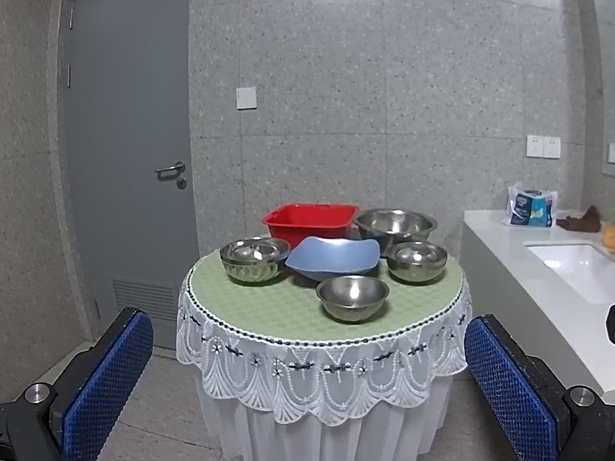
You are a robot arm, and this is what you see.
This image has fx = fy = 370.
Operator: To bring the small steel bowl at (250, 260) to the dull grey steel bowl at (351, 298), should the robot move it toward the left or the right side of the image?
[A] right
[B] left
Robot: [A]
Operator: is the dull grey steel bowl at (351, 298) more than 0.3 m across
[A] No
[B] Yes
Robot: [A]
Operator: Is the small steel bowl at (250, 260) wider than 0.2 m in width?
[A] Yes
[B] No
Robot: [B]
